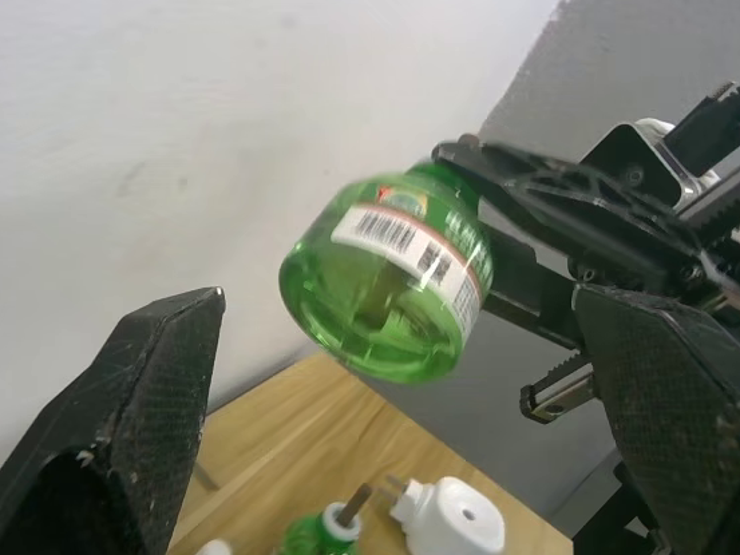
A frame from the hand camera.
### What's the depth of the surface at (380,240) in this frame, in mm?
It's 117 millimetres away.

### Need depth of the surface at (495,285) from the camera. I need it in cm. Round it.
Looks like 16 centimetres.

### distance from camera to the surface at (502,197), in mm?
The depth is 130 millimetres.

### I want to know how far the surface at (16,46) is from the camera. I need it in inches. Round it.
I'd say 6 inches.

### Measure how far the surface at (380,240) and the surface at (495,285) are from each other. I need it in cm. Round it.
Around 6 centimetres, point to point.

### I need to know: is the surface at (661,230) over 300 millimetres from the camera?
no

